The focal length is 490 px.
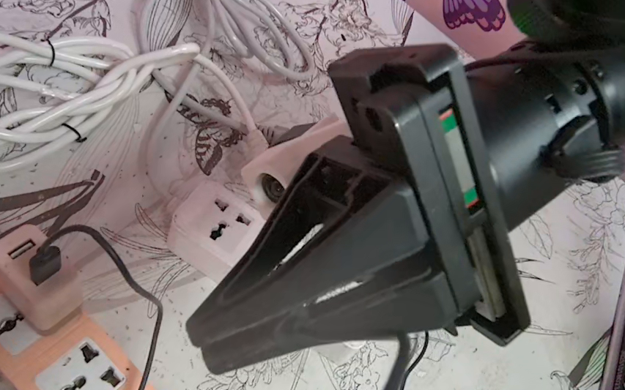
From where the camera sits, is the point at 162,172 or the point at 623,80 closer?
the point at 623,80

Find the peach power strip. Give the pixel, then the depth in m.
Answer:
[86, 378], 0.280 m

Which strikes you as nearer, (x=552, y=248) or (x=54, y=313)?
(x=54, y=313)

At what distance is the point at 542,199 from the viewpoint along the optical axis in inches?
6.55

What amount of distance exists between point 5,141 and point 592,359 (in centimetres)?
51.6

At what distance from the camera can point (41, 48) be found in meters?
0.40

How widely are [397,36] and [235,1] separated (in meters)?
0.21

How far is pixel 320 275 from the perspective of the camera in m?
0.14

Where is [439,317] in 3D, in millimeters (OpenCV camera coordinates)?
(41, 36, 153)

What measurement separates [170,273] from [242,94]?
0.609 ft

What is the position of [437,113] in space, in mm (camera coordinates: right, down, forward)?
(35, -21, 135)

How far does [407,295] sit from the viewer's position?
15.0 centimetres

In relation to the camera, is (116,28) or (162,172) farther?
(116,28)

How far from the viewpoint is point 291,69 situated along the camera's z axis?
506 mm

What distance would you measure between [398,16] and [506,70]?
495 mm

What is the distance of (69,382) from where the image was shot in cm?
27.6

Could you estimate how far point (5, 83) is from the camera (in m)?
0.37

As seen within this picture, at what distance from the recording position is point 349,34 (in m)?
0.58
